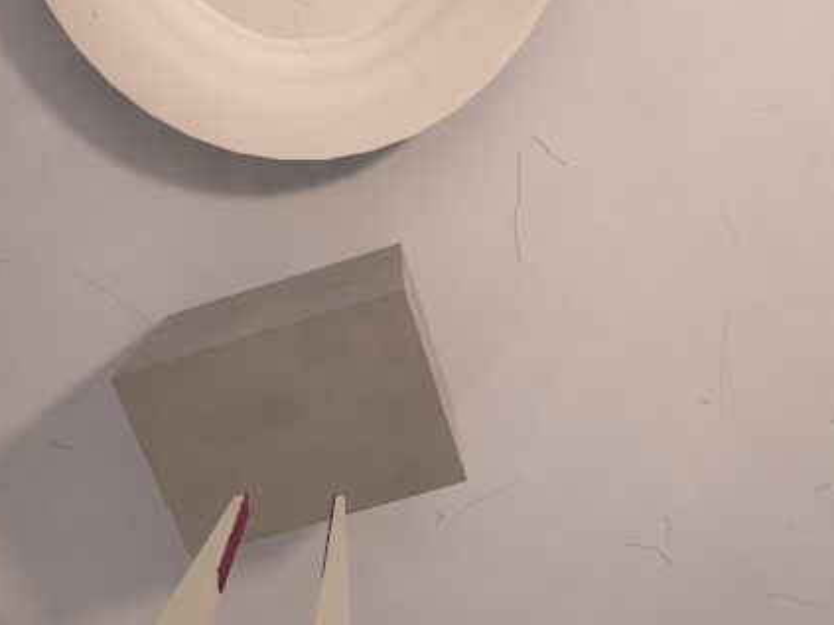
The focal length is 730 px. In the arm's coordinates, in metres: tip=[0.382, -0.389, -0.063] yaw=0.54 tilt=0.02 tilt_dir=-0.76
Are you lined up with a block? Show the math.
Block: at (294, 401)
Spot straight below the gripper: (302, 454)
Offset right in the picture ≈ -0.002 m
Offset up in the picture ≈ 0.015 m
Picture right, in the arm's axes = (cos(yaw), sin(yaw)) = (cos(0.54), sin(0.54)) = (0.858, 0.514)
Picture up, in the arm's axes = (-sin(yaw), cos(yaw)) = (-0.514, 0.858)
Move = offset right · picture right + offset up · picture up = -0.002 · (0.858, 0.514) + 0.015 · (-0.514, 0.858) = (-0.009, 0.012) m
Target = tip + move = (0.382, -0.389) + (-0.009, 0.012) = (0.373, -0.377) m
Length of the move = √((-0.009)² + 0.012²) = 0.015 m
Lined up (within 0.02 m)? 0.015 < 0.02, so yes
